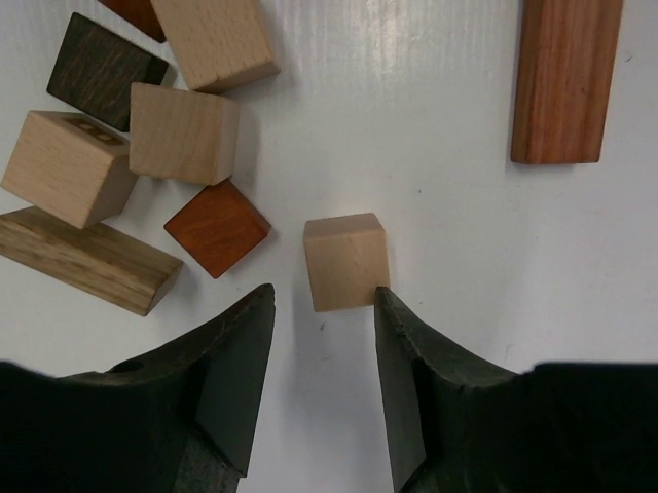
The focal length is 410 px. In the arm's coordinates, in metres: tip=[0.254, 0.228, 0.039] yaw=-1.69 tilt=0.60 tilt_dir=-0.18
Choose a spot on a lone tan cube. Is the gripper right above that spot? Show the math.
Lone tan cube: pixel (348, 261)
Where the gripper would land: (322, 292)
Gap right in the picture ≈ 0.010 m
Gap up in the picture ≈ 0.012 m
Picture right, in the arm's axes = (cos(yaw), sin(yaw)) = (cos(-1.69), sin(-1.69)) = (-0.119, -0.993)
Picture up, in the arm's axes = (-sin(yaw), cos(yaw)) = (0.993, -0.119)
Move = gap right · picture right + gap up · picture up = 0.010 · (-0.119, -0.993) + 0.012 · (0.993, -0.119) = (0.011, -0.011) m
New position = tip + move = (0.254, 0.228) + (0.011, -0.011) = (0.265, 0.217) m
Length of the move = √(0.011² + (-0.011)²) = 0.016 m
Lined up (within 0.02 m)? 0.016 < 0.02, so yes
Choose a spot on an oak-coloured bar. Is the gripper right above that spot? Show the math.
Oak-coloured bar: pixel (86, 262)
Where the gripper would land: (322, 292)
Gap right in the picture ≈ -0.085 m
Gap up in the picture ≈ 0.013 m
Picture right, in the arm's axes = (cos(yaw), sin(yaw)) = (cos(-1.69), sin(-1.69)) = (-0.119, -0.993)
Picture up, in the arm's axes = (-sin(yaw), cos(yaw)) = (0.993, -0.119)
Move = gap right · picture right + gap up · picture up = -0.085 · (-0.119, -0.993) + 0.013 · (0.993, -0.119) = (0.023, 0.083) m
New position = tip + move = (0.254, 0.228) + (0.023, 0.083) = (0.277, 0.311) m
Length of the move = √(0.023² + 0.083²) = 0.086 m
Lined up (within 0.02 m)? 0.086 ≥ 0.02, so no
